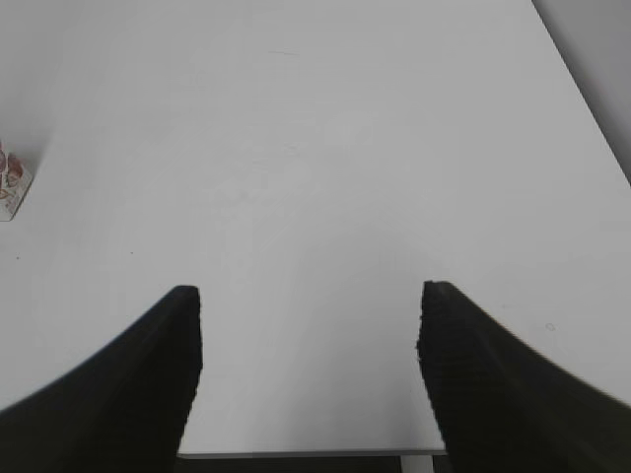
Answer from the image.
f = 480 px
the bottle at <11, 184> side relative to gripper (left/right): Left
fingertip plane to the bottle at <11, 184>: 30.4 cm
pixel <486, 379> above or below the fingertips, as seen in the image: Below
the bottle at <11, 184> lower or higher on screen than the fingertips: Higher
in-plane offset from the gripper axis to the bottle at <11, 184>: Left 25.5 cm, down 7.5 cm
